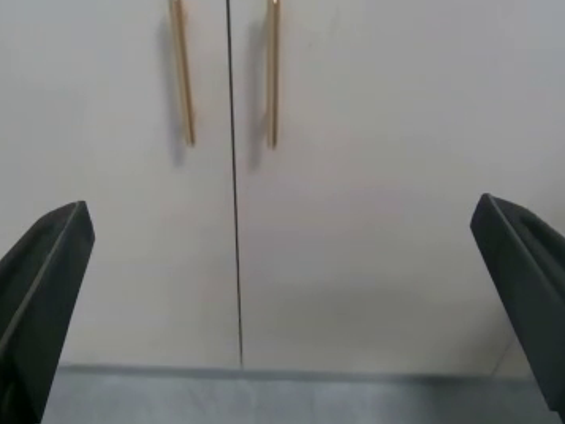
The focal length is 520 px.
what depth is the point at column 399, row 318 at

78.0 cm

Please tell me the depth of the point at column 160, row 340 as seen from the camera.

80.5 cm

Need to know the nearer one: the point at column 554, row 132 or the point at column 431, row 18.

the point at column 431, row 18

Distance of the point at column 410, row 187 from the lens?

60.8 cm

